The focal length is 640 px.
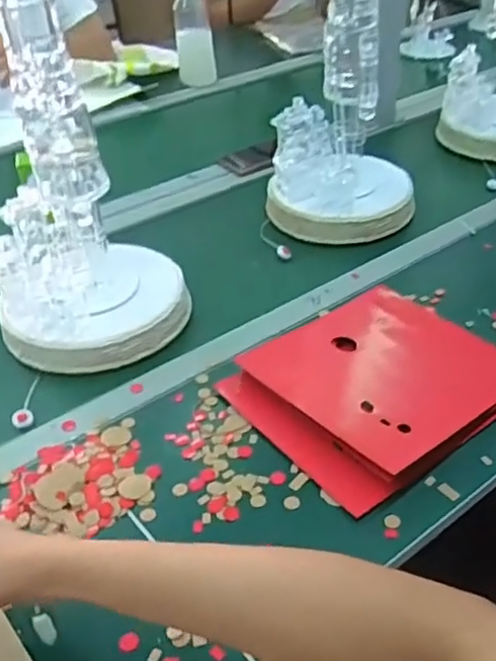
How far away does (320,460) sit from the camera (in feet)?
1.869

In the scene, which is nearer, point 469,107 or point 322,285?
point 322,285

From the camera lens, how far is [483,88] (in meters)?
1.132

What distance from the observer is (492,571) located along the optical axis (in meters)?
1.055

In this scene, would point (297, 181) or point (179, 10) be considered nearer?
point (297, 181)

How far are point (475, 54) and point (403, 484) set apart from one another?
3.048ft

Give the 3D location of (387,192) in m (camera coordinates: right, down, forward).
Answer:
(0.203, -0.192, 0.933)

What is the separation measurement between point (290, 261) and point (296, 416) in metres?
0.331

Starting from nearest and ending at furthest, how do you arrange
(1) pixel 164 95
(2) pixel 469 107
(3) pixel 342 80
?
(3) pixel 342 80
(2) pixel 469 107
(1) pixel 164 95

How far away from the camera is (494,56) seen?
3.767ft

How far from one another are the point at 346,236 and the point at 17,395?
492 mm

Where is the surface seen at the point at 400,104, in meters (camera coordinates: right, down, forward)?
(0.293, -0.417, 1.249)

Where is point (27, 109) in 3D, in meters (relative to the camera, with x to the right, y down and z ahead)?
(-0.202, -0.200, 0.660)

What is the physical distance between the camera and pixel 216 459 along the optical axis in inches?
23.41

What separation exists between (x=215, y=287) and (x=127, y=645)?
500 millimetres

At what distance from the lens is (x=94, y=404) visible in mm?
673

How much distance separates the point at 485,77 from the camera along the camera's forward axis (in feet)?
3.723

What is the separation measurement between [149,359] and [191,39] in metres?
0.930

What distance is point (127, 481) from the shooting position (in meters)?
0.578

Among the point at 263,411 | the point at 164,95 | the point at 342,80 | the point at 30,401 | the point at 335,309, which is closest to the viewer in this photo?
the point at 263,411

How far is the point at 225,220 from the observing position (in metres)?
0.982

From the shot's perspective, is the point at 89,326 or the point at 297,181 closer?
the point at 89,326

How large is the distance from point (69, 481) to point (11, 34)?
39.2cm
